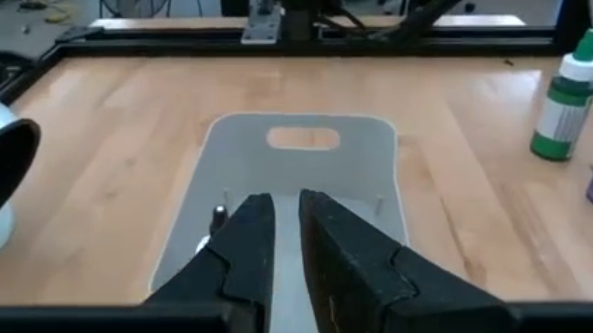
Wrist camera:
1. Suppose the picture is rotated 180 degrees. Which side of the gripper would the green-tipped bottle seen at column 572, row 85 then be on, left or right?
left
2. Moving the green-tipped bottle seen at column 572, row 85 away from the photo's centre by pushing: which side is the pusher on, right or left?
left
